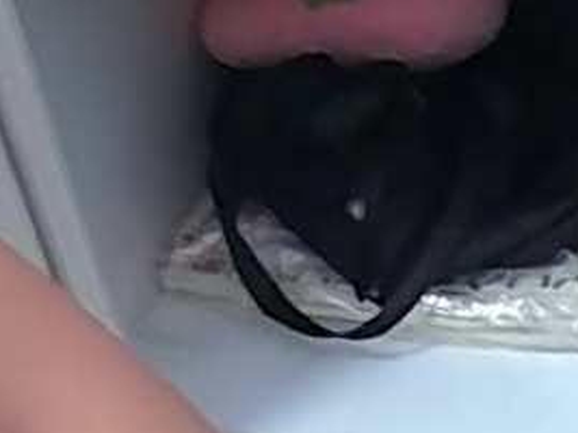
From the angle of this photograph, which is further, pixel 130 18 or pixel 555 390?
pixel 130 18

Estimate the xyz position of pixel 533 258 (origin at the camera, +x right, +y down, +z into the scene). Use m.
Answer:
(0.155, 0.027, 0.808)

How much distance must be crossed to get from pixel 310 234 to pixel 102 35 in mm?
227

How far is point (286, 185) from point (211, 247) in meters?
0.09

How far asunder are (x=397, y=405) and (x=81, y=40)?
357 millimetres

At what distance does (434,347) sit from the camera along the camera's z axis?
82.2 cm

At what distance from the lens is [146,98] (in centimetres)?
95.2

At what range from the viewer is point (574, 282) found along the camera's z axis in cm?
79.6

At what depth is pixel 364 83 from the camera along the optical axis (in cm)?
88.0

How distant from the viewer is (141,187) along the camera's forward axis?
948 mm

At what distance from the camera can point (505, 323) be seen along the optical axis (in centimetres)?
80.1

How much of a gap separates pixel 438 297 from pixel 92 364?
51.5 centimetres

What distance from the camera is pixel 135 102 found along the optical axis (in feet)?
3.11

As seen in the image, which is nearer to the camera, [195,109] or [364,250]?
[364,250]

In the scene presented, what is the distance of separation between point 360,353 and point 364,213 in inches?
3.70

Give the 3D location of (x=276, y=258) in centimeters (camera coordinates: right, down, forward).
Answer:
(-0.8, 2.8, 85.6)

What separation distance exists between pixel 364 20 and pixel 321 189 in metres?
0.12

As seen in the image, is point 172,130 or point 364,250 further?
point 172,130

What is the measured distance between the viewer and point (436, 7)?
86.6 cm

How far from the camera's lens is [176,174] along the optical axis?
948 millimetres

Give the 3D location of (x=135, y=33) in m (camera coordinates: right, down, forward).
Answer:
(-0.112, -0.134, 0.946)
